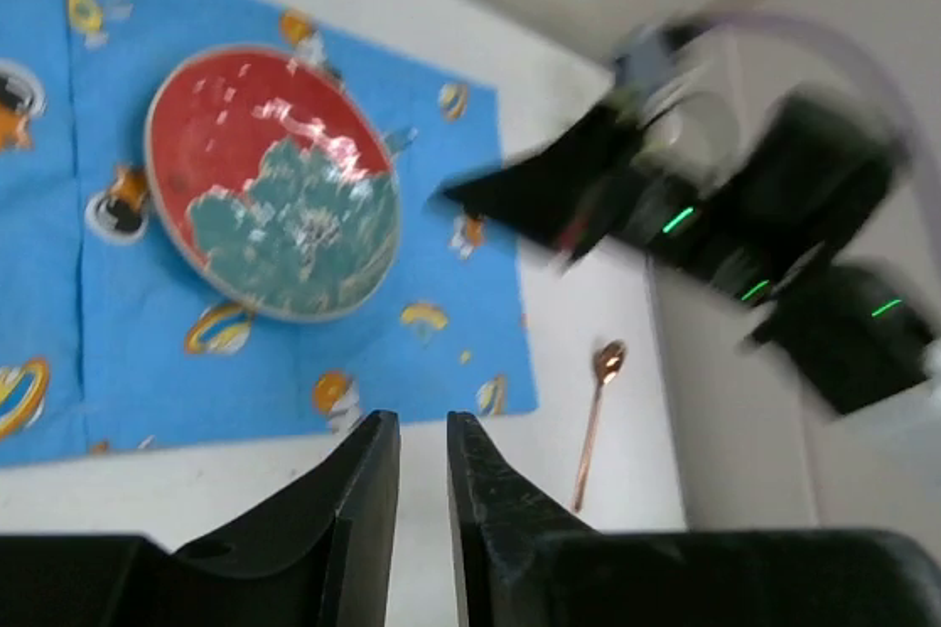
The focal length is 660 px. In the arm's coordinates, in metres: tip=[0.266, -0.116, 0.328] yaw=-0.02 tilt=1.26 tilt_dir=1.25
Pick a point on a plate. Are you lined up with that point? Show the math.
Plate: pixel (275, 184)
Going straight down, the gripper lands at: (65, 483)
Error right in the picture ≈ 0.117 m
Error up in the picture ≈ 0.231 m
Picture right, in the arm's axes = (cos(yaw), sin(yaw)) = (cos(-0.02), sin(-0.02)) = (1.000, -0.020)
Picture up, in the arm's axes = (-sin(yaw), cos(yaw)) = (0.020, 1.000)
Move = error right * picture right + error up * picture up = 0.117 * (1.000, -0.020) + 0.231 * (0.020, 1.000) = (0.122, 0.229) m
Target = tip + move = (0.266, -0.116) + (0.122, 0.229) = (0.388, 0.113) m
Distance to move = sqrt(0.122^2 + 0.229^2) = 0.259 m
Lined up (within 0.02 m)? 0.259 >= 0.02, so no
